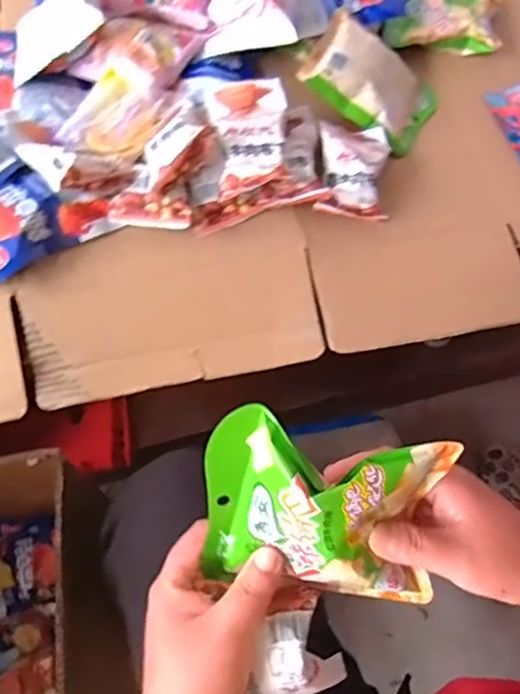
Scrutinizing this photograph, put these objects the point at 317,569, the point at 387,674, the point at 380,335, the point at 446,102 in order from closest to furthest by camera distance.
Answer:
the point at 317,569 → the point at 380,335 → the point at 446,102 → the point at 387,674

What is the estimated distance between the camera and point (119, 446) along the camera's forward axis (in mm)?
887

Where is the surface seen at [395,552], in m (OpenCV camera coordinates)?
(0.077, 0.116, 0.325)

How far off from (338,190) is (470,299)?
17.3 centimetres

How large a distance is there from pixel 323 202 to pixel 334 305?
103 mm

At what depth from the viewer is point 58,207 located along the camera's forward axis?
0.601 metres

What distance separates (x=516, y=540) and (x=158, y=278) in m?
0.413

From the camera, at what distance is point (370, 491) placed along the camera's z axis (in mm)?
306

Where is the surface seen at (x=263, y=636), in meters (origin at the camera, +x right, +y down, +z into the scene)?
(0.003, 0.168, 0.336)

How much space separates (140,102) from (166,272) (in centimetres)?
17.3

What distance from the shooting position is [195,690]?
0.314m

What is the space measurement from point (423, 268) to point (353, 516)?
37.0cm

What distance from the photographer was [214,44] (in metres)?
0.696

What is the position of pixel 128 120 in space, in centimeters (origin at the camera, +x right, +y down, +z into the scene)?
(-12.7, -22.0, 62.6)

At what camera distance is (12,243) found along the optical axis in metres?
0.575

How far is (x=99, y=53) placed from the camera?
0.677 meters

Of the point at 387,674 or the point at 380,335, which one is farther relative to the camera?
the point at 387,674

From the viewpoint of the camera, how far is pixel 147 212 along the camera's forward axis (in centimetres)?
59.0

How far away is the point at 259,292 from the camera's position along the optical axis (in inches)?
23.76

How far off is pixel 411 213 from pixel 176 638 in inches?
19.02

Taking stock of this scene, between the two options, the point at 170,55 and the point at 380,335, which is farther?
the point at 170,55

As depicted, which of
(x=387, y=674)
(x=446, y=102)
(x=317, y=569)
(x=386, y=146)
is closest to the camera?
(x=317, y=569)

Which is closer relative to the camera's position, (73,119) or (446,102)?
(73,119)
